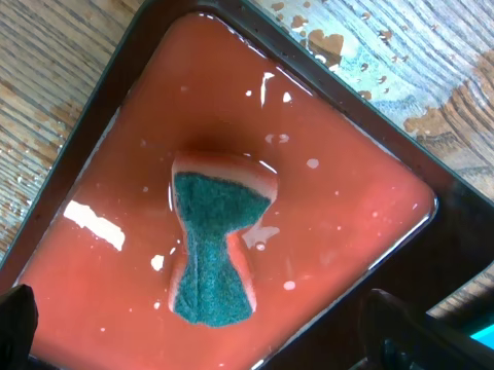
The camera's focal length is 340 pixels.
The along-axis distance from the fingertips to the sponge near (223, 185) works out to 3 inches.
